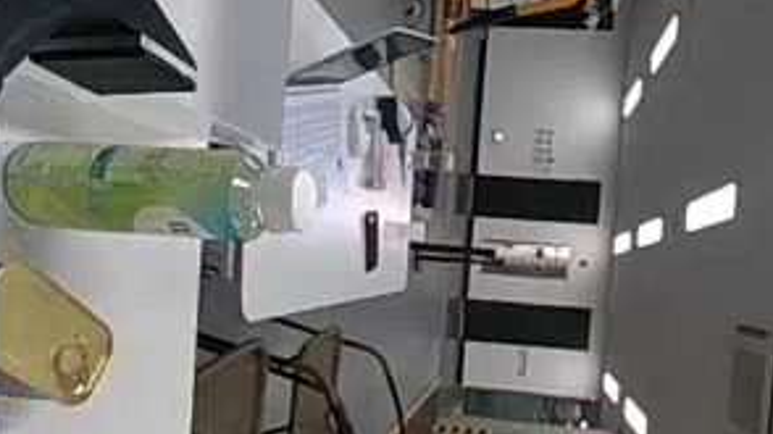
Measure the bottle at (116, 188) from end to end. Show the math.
Actual size ≈ 18.5 cm
Opposite edges: (3, 182), (318, 200)
Size in the image = √((318 - 3)² + (200 - 182)²) = 316 px
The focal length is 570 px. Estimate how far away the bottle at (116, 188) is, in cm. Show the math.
Depth = focal length × actual size / size in the image = 570 × 18.5 / 316 = 33.4 cm
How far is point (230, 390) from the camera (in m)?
1.461
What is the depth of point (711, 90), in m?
5.359
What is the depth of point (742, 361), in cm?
393.9
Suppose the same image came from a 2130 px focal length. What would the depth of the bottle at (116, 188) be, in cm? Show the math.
Depth = focal length × actual size / size in the image = 2130 × 18.5 / 316 = 124.7 cm
